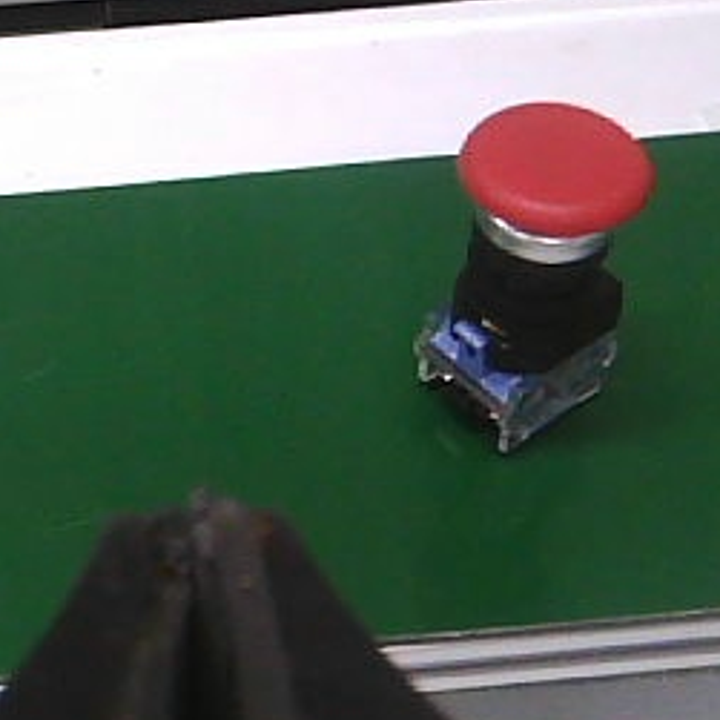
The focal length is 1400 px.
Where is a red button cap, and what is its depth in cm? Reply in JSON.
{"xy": [546, 167], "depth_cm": 30.1}
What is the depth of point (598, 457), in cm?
32.7
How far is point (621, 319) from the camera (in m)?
0.356
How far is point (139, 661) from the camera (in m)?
0.090
